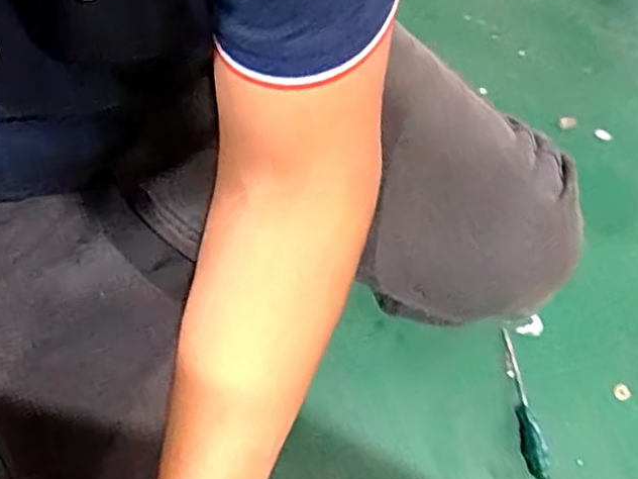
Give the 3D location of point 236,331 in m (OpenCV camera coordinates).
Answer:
(-0.046, 0.052, 0.367)

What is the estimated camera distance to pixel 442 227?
369 mm

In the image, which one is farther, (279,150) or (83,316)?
(83,316)

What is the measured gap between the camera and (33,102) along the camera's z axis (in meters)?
0.312

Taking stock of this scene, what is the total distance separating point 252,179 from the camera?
1.162 ft

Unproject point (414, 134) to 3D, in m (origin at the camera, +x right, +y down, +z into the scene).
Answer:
(0.055, -0.060, 0.375)

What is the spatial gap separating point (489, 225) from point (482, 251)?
1.5 cm

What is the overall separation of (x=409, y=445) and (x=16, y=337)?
0.495m

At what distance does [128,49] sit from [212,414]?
198 millimetres

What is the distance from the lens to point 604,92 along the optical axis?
37.33 inches

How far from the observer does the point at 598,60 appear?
3.144 ft

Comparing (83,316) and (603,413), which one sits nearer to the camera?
(83,316)

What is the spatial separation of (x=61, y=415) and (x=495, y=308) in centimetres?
34.0

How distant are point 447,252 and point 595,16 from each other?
30.16 inches

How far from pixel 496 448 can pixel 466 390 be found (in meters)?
0.077

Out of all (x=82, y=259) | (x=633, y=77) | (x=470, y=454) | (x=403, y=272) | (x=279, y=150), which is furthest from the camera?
(x=633, y=77)

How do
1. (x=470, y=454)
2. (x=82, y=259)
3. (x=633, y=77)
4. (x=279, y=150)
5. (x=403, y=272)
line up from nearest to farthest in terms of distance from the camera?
(x=279, y=150), (x=403, y=272), (x=82, y=259), (x=470, y=454), (x=633, y=77)

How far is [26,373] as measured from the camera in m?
0.495

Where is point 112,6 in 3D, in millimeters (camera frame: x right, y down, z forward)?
(-80, -91, 259)

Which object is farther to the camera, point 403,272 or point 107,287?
point 107,287

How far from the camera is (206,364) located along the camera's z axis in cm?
37.5

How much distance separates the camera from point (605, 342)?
83.7 centimetres

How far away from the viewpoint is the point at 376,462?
31.28 inches
